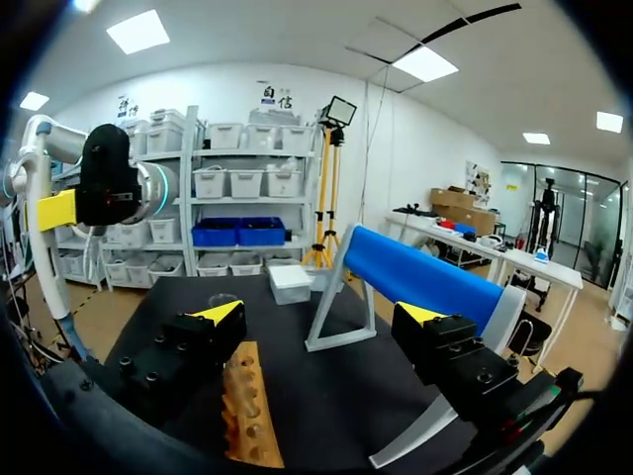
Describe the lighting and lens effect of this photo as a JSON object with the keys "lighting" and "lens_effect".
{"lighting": "bright indoor light from ceiling panels", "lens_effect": "wide-angle fisheye distortion with dark corners"}
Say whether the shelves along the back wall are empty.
No, they hold many bins.
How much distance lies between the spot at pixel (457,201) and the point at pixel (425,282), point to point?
342 cm.
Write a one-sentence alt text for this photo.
A wide-angle view of a bright workshop shows yellow-tipped black grippers over a dark table, with a blue roll on a light frame and shelves of storage bins behind.
